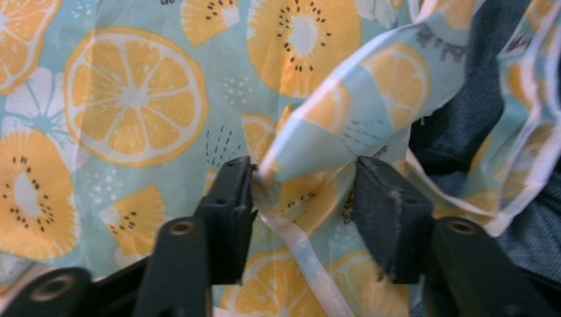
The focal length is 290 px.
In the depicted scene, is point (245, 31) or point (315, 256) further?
point (245, 31)

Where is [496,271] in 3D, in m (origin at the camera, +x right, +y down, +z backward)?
(0.040, 0.021, -0.053)

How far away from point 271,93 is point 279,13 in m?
0.05

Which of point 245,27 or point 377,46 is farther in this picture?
point 245,27

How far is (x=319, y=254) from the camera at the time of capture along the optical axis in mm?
100

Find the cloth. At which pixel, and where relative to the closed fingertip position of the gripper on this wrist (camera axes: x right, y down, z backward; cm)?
(336, 126), offset (0.9, -1.8, 2.0)

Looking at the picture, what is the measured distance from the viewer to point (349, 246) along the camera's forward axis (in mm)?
103

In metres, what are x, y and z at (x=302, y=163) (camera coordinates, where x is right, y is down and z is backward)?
(0.007, 0.001, -0.094)

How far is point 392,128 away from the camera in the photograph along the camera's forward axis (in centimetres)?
9.9

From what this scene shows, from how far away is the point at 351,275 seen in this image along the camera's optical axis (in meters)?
0.10

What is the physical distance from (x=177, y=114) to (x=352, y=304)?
0.13 metres

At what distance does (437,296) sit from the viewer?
0.06 m

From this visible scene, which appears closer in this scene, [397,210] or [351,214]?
[397,210]

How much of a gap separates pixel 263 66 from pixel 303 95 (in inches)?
1.10

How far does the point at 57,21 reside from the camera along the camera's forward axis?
6.53 inches

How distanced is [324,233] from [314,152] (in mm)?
30

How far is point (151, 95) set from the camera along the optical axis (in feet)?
0.53

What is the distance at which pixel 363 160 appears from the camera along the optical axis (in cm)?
9.7
